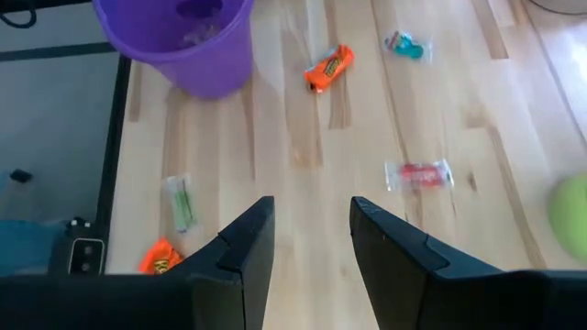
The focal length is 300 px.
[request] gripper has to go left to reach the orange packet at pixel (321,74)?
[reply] No
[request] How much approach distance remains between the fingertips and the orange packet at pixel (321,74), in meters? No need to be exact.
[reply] 0.32
